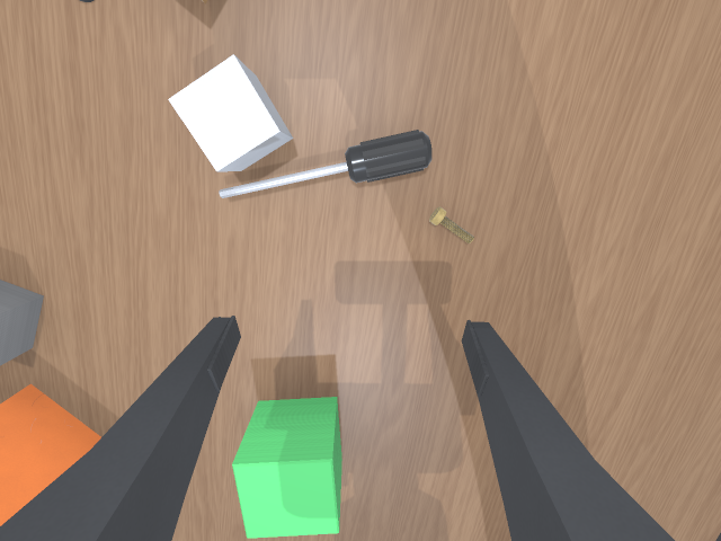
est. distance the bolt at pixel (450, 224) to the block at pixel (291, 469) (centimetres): 18.0
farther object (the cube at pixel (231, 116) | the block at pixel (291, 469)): block
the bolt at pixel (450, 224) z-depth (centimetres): 21.7
